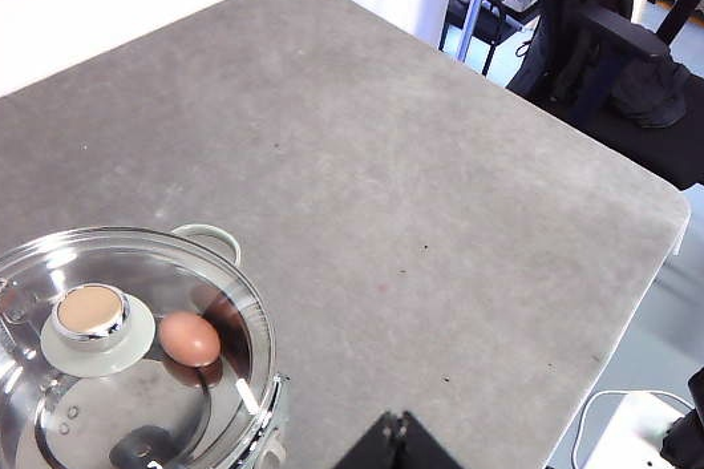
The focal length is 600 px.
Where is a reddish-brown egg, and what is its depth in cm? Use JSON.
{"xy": [189, 336], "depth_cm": 51.0}
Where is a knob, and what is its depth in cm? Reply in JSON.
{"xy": [89, 314], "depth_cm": 38.8}
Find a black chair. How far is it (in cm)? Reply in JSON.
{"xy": [702, 134], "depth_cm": 152.0}
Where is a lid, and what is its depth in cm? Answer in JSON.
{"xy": [41, 416], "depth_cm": 49.6}
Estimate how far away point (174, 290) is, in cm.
51.7
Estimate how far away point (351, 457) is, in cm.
10.7
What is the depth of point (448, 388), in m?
0.626
